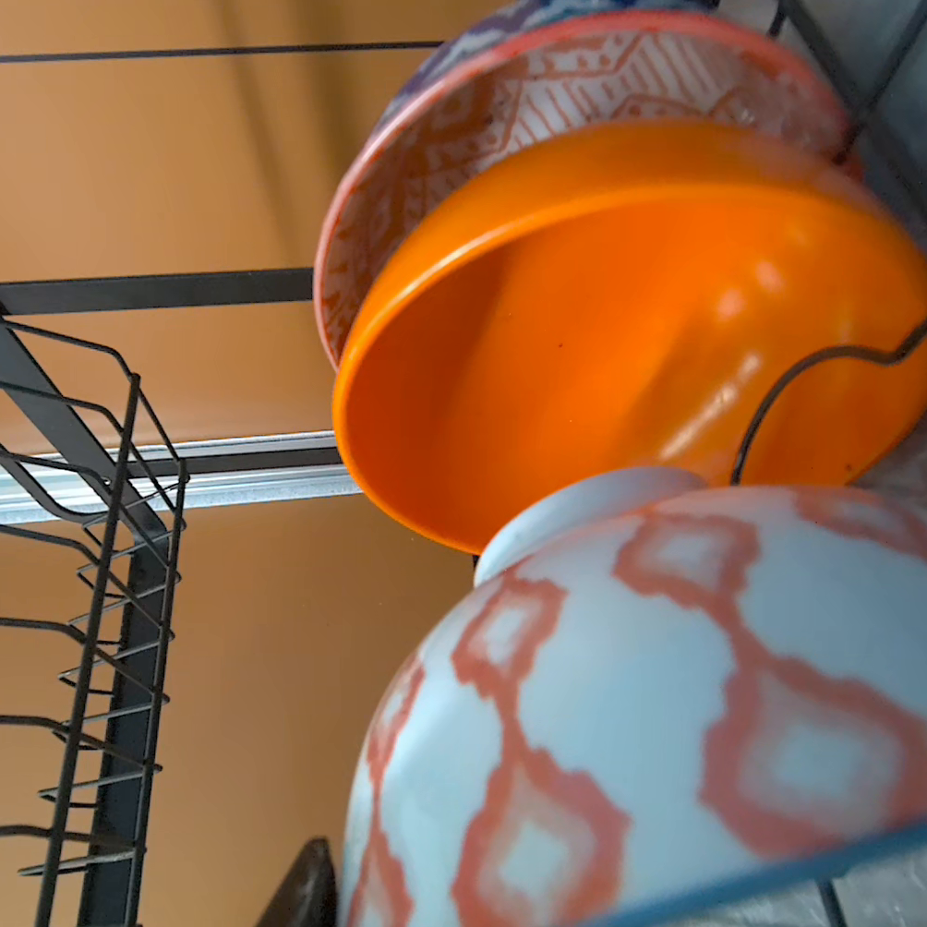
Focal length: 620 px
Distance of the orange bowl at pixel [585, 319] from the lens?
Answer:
Measured from the camera, the orange bowl at pixel [585, 319] is 0.154 metres away.
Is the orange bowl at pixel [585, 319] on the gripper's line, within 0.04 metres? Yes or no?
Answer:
No
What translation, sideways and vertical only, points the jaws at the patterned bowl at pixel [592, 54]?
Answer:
Aiming the tool tip at the patterned bowl at pixel [592, 54] without moving forward requires 0.026 metres to the right and 0.104 metres up.
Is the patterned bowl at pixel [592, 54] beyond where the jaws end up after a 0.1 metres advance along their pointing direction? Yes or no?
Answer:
No
